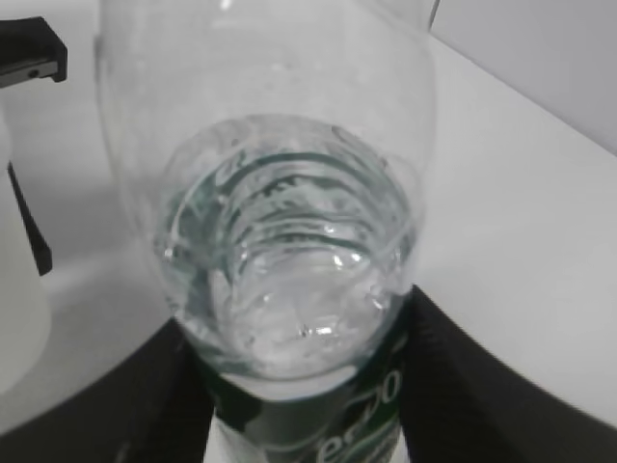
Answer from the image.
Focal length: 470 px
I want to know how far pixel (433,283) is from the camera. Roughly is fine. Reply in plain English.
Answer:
It's roughly 27 cm from the lens.
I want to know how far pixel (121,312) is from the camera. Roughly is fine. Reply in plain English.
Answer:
It's roughly 23 cm from the lens.
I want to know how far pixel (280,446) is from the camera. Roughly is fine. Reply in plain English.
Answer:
It's roughly 9 cm from the lens.
